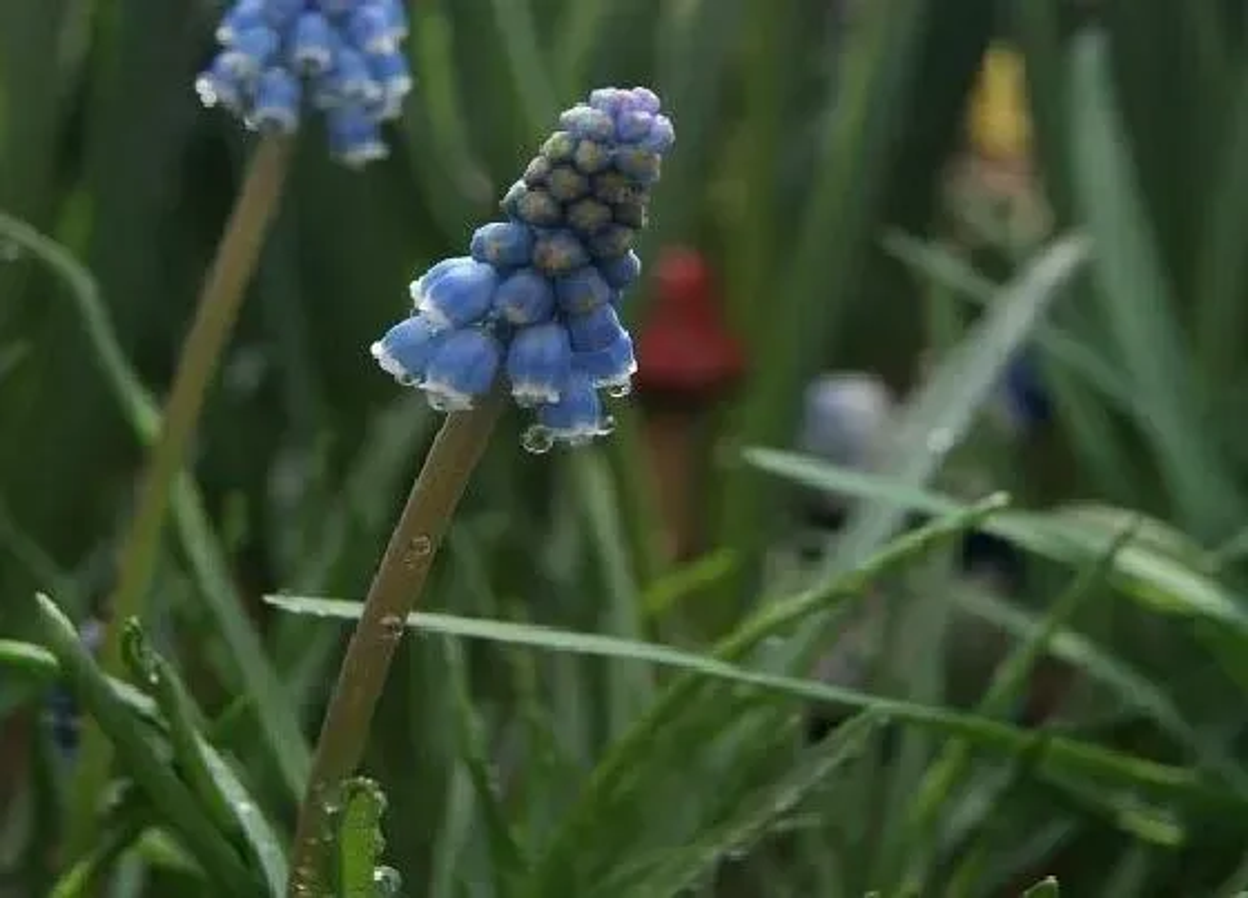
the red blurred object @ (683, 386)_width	17 millimeters
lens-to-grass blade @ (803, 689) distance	406 millimeters
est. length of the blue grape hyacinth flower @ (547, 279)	39 millimeters
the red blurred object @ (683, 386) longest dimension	59 millimeters
